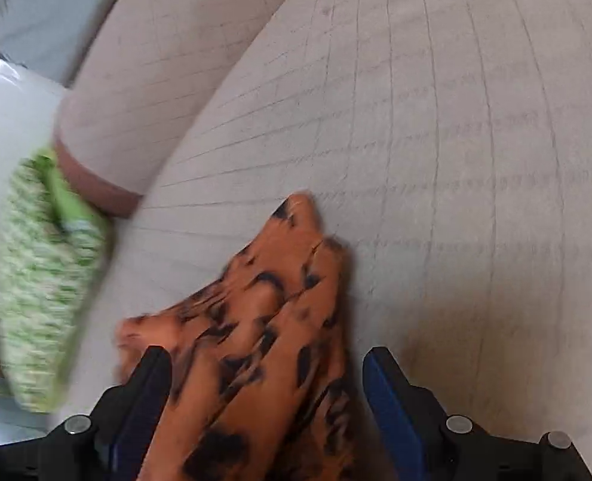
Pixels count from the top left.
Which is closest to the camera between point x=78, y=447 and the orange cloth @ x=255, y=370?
point x=78, y=447

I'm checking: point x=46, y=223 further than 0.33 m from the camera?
yes

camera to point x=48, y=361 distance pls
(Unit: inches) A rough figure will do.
approx. 23 in

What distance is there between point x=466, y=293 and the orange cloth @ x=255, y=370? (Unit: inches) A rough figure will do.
approx. 4 in

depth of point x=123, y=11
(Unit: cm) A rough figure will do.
approx. 46 cm

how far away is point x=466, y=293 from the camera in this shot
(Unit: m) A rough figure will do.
approx. 0.15 m

